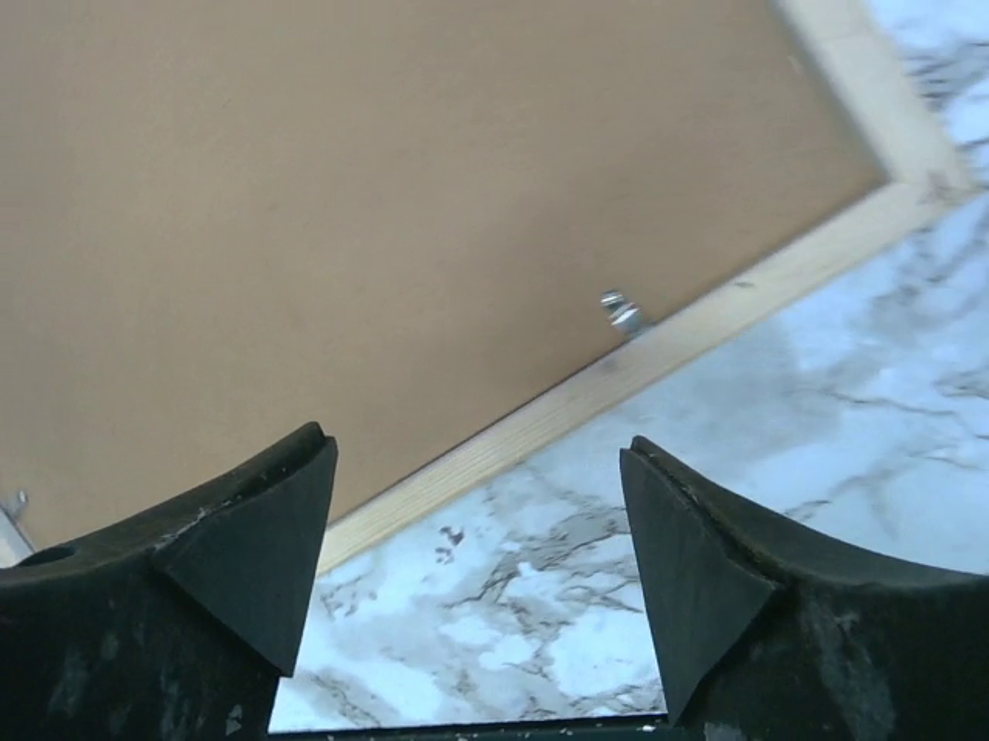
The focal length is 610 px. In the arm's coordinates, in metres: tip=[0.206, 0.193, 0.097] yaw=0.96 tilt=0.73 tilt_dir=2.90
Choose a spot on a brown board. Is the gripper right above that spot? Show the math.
Brown board: at (351, 215)
Where the gripper would land: (555, 382)
Offset right in the picture ≈ -0.081 m
Offset up in the picture ≈ 0.064 m
Picture right, in the arm's axes = (cos(yaw), sin(yaw)) = (cos(0.96), sin(0.96)) = (0.574, 0.819)
Picture up, in the arm's axes = (-sin(yaw), cos(yaw)) = (-0.819, 0.574)
Move = offset right × picture right + offset up × picture up = -0.081 × (0.574, 0.819) + 0.064 × (-0.819, 0.574) = (-0.099, -0.030) m
Target = tip + move = (0.206, 0.193) + (-0.099, -0.030) = (0.107, 0.163) m
Distance to move = √((-0.099)² + (-0.030)²) = 0.103 m
Lined up (within 0.02 m)? 0.103 ≥ 0.02, so no
